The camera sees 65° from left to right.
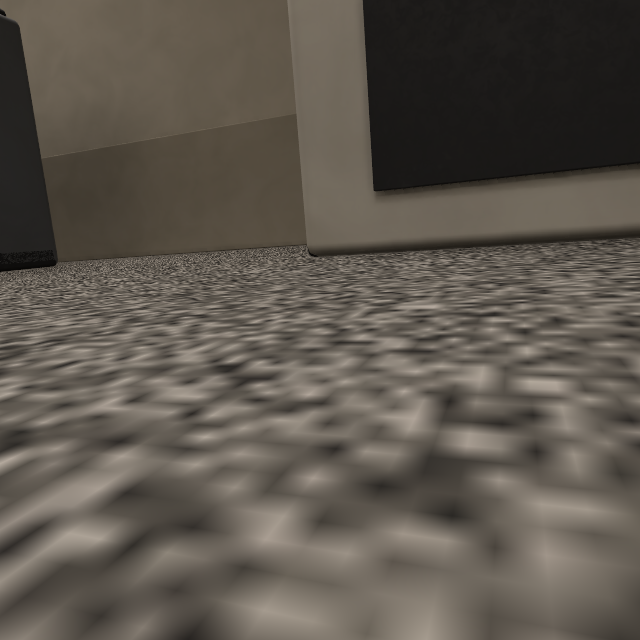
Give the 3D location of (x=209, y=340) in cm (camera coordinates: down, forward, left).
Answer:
(1.5, 36.2, 8.0)

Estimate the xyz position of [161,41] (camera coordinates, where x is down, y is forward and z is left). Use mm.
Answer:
(-2105, 3767, 1198)

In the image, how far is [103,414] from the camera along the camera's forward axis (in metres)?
0.217

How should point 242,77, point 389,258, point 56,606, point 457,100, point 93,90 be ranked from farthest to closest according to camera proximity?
point 93,90
point 242,77
point 457,100
point 389,258
point 56,606

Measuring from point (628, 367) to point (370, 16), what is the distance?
53.20 inches

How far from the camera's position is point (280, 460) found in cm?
15.9

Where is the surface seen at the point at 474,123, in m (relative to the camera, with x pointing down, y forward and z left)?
(-0.497, 1.262, -0.391)

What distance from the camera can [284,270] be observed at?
1050 millimetres

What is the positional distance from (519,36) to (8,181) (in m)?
2.701

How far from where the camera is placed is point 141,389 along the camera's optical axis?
250 millimetres

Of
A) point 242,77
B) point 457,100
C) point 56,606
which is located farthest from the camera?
point 242,77

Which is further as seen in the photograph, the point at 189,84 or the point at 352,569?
the point at 189,84

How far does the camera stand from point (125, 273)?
145.9 cm

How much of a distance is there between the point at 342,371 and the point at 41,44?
512.1 centimetres

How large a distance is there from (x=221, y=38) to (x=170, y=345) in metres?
3.877

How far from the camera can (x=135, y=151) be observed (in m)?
3.938

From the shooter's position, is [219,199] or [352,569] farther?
[219,199]

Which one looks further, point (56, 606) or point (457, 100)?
point (457, 100)

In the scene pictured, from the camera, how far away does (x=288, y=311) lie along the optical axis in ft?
1.549

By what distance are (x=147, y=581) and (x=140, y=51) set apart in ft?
14.797

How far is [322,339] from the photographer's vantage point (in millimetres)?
335

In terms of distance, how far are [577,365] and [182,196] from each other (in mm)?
3940

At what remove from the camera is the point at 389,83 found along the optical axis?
131.7 centimetres
